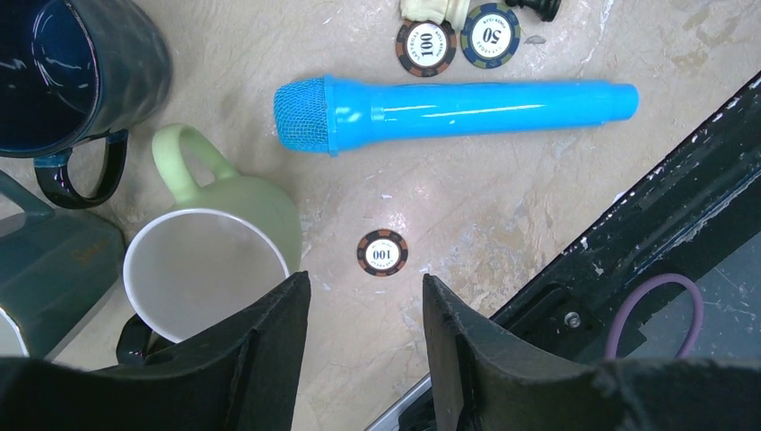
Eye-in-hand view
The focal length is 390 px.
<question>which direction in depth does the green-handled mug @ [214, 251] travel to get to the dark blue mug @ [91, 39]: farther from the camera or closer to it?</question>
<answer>Closer</answer>
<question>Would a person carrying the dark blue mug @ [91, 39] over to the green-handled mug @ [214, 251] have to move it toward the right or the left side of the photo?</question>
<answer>Right</answer>
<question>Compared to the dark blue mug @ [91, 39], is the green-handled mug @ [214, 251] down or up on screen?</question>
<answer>Down</answer>
